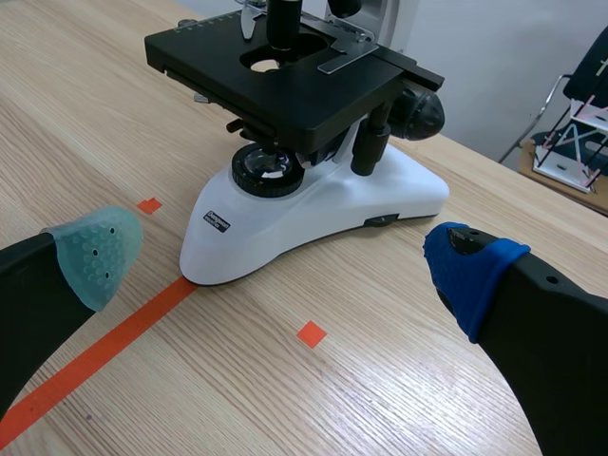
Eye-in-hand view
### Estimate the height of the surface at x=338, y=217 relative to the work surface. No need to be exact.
0.04 metres

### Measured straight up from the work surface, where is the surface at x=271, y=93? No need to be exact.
0.19 metres

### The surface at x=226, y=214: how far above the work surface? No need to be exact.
0.06 metres

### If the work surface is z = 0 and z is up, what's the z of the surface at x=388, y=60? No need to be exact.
0.19 metres

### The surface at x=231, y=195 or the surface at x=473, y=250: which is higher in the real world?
the surface at x=473, y=250

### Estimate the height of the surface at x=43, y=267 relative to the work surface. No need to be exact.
0.23 metres

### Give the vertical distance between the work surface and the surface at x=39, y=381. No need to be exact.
0.00 metres

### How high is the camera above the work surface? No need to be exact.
0.30 metres

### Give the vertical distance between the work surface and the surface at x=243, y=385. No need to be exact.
0.00 metres

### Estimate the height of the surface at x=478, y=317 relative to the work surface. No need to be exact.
0.22 metres

